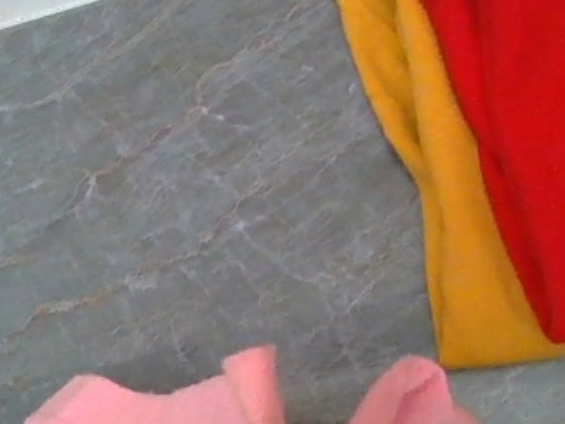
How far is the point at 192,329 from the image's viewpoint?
0.795 feet

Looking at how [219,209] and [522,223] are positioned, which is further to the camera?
[219,209]

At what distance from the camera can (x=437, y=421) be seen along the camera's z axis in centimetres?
20.8

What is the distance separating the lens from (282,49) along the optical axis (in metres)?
0.276

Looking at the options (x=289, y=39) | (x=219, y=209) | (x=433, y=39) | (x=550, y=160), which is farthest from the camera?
(x=289, y=39)

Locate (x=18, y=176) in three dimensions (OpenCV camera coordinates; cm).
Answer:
(-10.9, -1.5, 27.6)

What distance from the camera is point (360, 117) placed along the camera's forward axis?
0.260 metres

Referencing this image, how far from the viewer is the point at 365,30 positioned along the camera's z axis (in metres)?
0.262

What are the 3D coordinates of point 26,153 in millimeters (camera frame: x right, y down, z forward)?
(-106, -24, 280)

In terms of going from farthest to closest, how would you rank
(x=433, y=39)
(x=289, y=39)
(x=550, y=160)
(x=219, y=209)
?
(x=289, y=39)
(x=219, y=209)
(x=433, y=39)
(x=550, y=160)

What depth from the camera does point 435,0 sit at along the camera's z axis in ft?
0.762

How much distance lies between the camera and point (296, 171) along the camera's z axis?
257 mm

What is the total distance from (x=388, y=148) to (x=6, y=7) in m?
0.190

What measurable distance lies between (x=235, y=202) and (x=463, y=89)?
0.299 ft

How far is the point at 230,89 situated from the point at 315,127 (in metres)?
0.040

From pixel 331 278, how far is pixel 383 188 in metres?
0.038

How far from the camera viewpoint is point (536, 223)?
0.201 meters

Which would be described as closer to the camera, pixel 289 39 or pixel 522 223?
pixel 522 223

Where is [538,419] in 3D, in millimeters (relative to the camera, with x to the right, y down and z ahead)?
(80, 65, 214)

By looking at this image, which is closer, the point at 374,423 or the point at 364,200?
the point at 374,423

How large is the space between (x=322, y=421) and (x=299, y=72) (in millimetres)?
134

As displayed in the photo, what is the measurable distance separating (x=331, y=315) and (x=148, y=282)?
0.226 feet

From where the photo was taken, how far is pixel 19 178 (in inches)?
10.87
